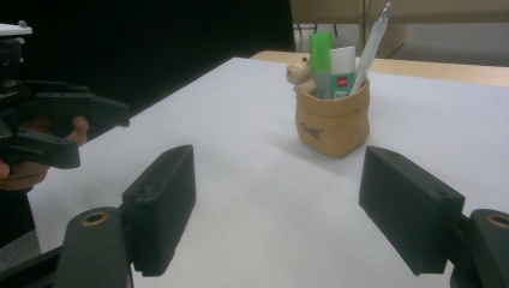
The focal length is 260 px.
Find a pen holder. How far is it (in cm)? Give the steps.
Pixel: (331, 120)
Edge pixels: (295, 119), (367, 119)
Size in pixels = 367 - 295 = 72 px
Physical size ≈ 7.8 cm
Depth = focal length * physical size / size in pixels = 260 * 7.8 / 72 = 28.2 cm
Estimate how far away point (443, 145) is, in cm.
27.1
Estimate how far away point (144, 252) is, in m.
0.069
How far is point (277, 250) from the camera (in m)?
0.226
